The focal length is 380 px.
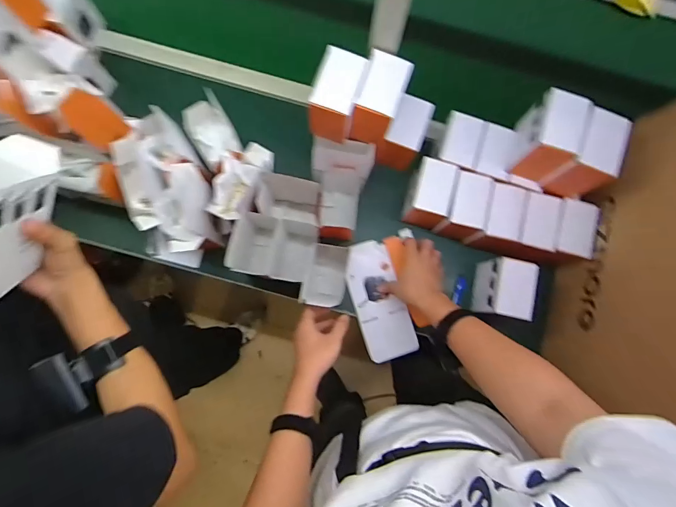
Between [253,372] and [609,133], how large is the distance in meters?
1.27

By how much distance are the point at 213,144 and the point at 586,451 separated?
2.102ft

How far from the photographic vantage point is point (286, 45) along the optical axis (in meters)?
0.69

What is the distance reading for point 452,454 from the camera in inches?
15.73

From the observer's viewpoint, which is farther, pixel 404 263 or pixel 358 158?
pixel 404 263

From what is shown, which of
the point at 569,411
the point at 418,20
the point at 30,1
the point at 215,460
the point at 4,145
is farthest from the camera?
the point at 215,460

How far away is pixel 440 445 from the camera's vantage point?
0.44m

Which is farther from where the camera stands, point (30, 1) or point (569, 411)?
point (30, 1)

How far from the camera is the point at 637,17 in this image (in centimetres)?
85.9

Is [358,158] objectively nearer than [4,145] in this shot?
No

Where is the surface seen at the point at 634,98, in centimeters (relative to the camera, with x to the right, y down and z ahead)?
(59.6, -31.1, 76.8)

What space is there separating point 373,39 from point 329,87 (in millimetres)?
91

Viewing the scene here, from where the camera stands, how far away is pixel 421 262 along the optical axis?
0.69 m

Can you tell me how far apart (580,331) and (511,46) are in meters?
0.50

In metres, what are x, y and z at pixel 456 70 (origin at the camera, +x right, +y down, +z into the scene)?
(0.243, -0.375, 0.783)

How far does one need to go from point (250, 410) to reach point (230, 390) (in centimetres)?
10.1

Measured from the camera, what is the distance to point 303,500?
0.48 metres

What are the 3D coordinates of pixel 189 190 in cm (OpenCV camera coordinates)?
(-24.0, -10.1, 61.8)

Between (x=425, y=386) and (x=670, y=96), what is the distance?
2.417 feet

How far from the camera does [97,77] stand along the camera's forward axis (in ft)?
2.40

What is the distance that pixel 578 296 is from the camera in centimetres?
65.4

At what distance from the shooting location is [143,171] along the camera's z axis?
620 mm

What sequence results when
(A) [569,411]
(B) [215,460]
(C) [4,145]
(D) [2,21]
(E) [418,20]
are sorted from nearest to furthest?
(C) [4,145] < (A) [569,411] < (D) [2,21] < (E) [418,20] < (B) [215,460]
